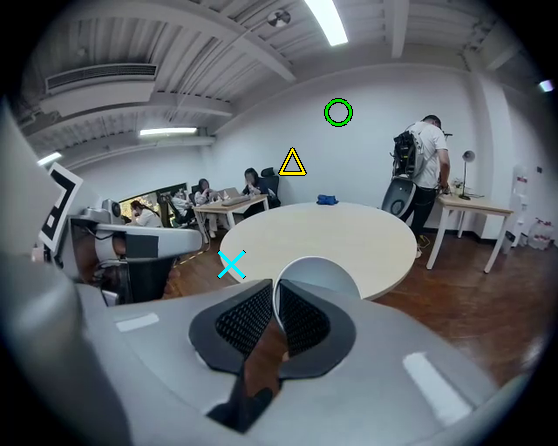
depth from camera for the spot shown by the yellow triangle ~2.13 meters
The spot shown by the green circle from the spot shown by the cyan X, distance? ~2.17 meters
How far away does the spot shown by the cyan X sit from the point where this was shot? ~0.41 meters
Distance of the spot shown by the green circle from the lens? ~1.46 meters
